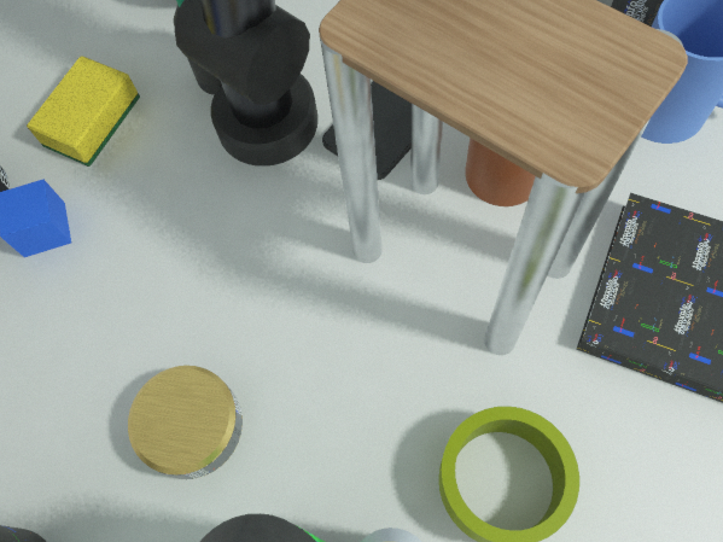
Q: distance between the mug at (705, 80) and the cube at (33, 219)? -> 56.8 cm
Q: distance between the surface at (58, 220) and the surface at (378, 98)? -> 31.6 cm
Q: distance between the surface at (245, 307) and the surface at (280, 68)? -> 20.2 cm
